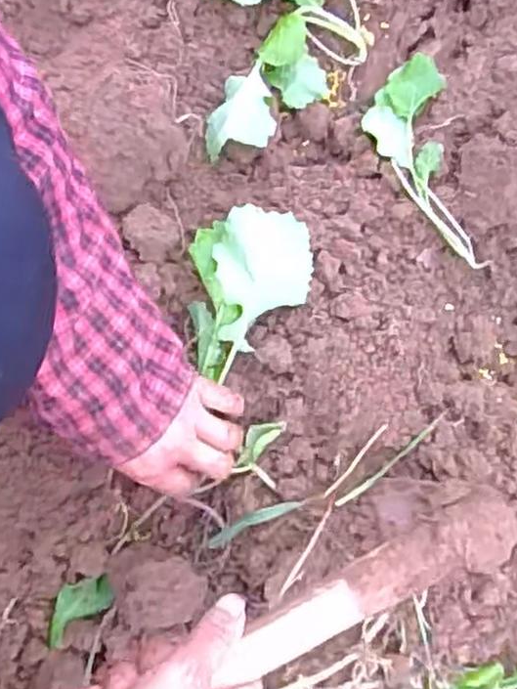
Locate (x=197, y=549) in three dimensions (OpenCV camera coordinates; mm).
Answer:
(-44, 150, 564)

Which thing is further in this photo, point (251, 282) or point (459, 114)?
point (459, 114)

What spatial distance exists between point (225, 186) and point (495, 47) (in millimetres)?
261

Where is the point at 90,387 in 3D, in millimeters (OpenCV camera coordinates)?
(-92, 23, 418)

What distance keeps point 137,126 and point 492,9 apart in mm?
318

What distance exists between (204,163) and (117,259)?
0.15 m

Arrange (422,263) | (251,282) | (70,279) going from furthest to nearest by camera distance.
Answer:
(422,263)
(251,282)
(70,279)

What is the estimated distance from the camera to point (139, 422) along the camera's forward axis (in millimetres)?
434

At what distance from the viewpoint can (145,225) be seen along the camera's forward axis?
1.660 ft

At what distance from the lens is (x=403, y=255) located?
545 millimetres

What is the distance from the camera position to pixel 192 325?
0.51 metres

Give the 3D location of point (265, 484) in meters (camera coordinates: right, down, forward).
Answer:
(0.005, 0.099, 0.541)

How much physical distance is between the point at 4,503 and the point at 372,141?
1.203 ft

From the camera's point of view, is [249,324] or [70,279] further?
[249,324]

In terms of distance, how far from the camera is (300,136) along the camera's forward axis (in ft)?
1.92

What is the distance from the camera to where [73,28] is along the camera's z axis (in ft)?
1.91

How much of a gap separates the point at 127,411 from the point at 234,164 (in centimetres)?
22.2

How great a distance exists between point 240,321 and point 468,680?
12.32 inches

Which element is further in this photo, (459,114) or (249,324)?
(459,114)

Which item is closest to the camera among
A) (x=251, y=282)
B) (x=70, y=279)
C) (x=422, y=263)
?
(x=70, y=279)

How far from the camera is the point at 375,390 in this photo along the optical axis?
530 mm

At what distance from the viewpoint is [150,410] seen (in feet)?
1.44

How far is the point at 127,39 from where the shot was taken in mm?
569
